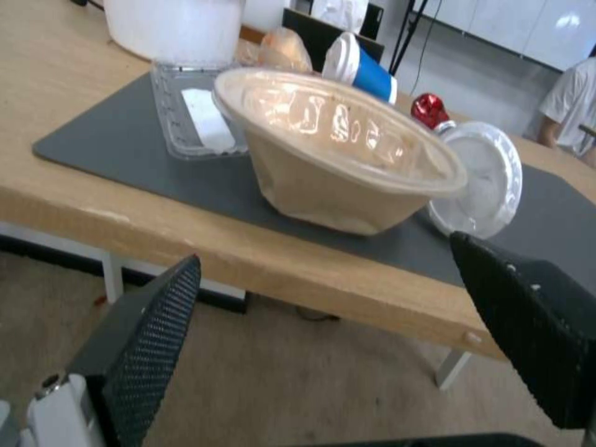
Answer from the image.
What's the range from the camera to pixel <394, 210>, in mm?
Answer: Approximately 224mm
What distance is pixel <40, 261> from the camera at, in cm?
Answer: Approximately 102.1cm
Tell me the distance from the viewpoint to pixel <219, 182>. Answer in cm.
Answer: Approximately 25.4cm
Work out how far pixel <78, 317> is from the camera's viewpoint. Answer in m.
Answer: Approximately 0.934m
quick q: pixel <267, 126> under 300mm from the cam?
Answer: Yep
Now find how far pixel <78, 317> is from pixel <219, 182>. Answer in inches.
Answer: Approximately 37.5in
